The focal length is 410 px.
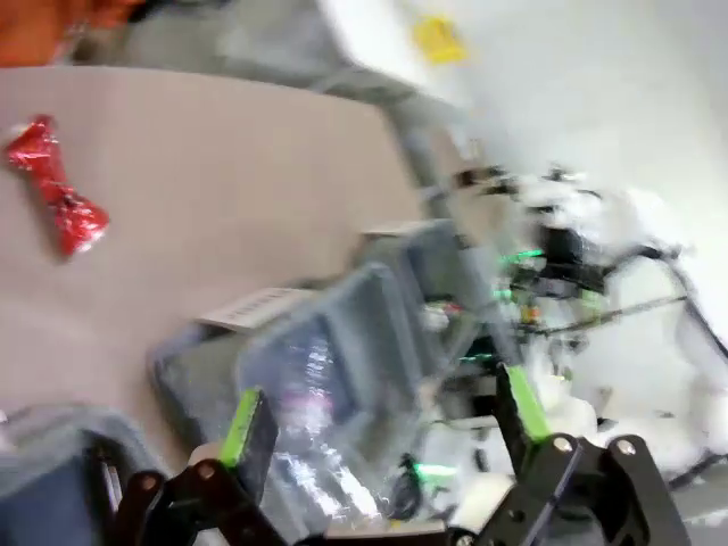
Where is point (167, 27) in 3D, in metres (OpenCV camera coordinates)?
(-0.944, -1.203, 1.552)

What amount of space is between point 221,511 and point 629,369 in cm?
358.7

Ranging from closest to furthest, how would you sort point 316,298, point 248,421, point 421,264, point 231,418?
point 248,421, point 231,418, point 316,298, point 421,264

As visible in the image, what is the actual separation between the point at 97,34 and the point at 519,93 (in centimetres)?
276.7

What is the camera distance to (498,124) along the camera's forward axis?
2.911 m

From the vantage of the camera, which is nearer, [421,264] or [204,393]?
[204,393]

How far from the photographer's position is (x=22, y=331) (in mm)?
239

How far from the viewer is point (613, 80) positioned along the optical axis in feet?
7.877

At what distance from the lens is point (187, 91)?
448 mm

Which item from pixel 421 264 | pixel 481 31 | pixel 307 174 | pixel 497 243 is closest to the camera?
pixel 307 174

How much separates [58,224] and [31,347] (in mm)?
99

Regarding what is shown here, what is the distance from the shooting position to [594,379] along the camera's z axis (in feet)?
9.838

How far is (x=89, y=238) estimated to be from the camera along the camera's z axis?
0.274 m

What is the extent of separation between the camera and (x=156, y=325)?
35.0 cm

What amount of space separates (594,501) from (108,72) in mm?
523

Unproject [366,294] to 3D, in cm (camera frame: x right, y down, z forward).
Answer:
(0.2, 1.8, 52.5)

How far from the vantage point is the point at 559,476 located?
0.087 meters

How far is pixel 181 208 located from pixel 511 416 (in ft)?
1.292

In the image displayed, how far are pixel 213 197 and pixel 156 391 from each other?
231 mm

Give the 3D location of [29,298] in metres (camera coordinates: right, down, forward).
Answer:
(-0.268, 0.015, 0.250)

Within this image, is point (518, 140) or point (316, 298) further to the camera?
point (518, 140)

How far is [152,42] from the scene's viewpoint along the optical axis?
57.43 inches

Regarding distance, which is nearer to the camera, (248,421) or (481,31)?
(248,421)
